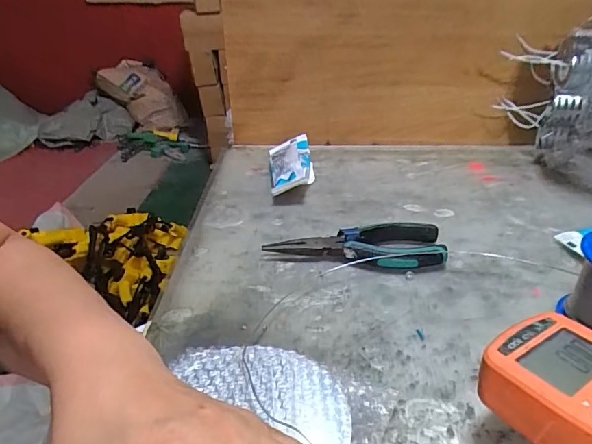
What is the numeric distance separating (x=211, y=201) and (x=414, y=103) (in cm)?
32.4

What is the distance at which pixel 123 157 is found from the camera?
8.373ft

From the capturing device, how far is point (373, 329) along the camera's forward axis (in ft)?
1.049

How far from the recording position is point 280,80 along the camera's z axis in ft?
1.963

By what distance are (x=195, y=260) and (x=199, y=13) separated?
1661 mm

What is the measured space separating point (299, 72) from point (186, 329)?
15.57 inches

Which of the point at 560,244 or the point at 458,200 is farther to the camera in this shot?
the point at 458,200

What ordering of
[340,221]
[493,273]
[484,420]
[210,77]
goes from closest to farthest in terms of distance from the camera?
[484,420]
[493,273]
[340,221]
[210,77]

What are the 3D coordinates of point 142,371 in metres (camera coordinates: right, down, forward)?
(-0.070, 0.069, 0.202)

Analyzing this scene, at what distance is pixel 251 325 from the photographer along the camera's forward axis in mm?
323

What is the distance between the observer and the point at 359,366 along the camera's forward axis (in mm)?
291

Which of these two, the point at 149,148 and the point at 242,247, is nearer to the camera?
the point at 242,247

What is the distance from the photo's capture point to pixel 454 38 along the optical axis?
1.863ft

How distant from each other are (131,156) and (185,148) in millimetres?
310

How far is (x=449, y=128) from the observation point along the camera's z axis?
0.639 metres

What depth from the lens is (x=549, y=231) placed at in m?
0.436

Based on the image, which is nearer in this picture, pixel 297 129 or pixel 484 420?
pixel 484 420

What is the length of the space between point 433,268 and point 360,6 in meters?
0.367

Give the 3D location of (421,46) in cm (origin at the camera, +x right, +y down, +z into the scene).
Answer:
(16.5, -23.0, 57.4)

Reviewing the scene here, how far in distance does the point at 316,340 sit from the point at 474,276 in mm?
156

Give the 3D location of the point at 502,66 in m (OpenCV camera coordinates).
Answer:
(0.281, -0.211, 0.593)

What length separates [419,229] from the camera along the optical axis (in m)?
0.413

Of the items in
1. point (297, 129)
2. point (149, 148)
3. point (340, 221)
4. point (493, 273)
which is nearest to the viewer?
point (493, 273)
